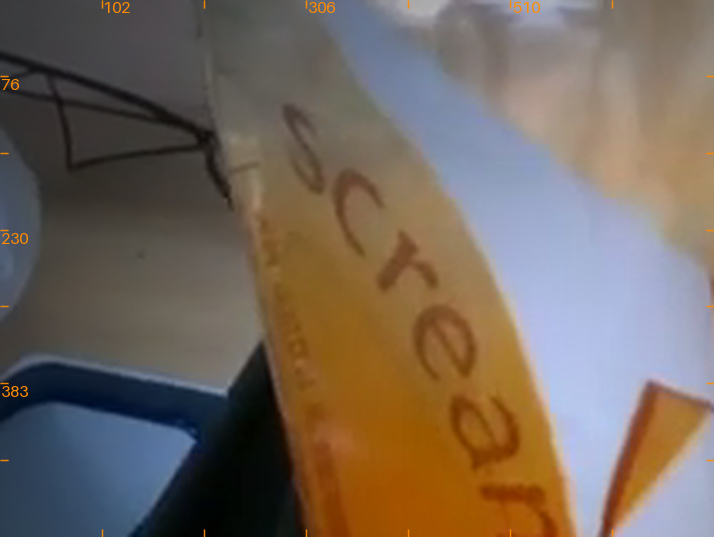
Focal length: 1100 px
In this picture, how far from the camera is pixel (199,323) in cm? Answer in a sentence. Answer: From where the picture was taken, pixel (199,323) is about 47.5 centimeters away.
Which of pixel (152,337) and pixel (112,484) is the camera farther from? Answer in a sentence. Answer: In this photo, of pixel (152,337) and pixel (112,484), the more distant one is pixel (152,337).
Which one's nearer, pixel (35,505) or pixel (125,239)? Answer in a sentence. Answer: Between pixel (125,239) and pixel (35,505), the nearer to the camera turns out to be pixel (35,505).
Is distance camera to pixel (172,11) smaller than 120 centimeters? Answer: yes
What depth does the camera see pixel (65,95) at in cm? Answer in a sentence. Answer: The scene depth at pixel (65,95) is 74.6 centimeters.
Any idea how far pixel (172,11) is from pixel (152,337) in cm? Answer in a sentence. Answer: A string stretched from pixel (172,11) to pixel (152,337) would measure 30.0 centimeters.
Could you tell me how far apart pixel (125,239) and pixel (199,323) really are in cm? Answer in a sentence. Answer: The estimated distance from pixel (199,323) to pixel (125,239) is 10.8 centimeters.
